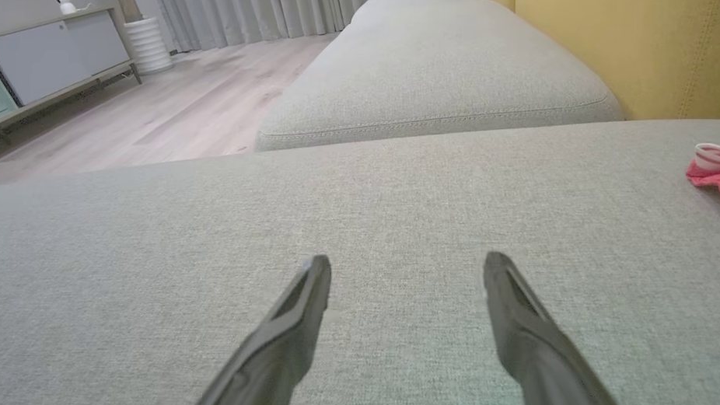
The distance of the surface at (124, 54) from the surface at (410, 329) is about 126.6 in.
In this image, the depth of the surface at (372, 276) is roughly 8.0 in.
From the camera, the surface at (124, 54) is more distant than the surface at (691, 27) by 92.8 in.
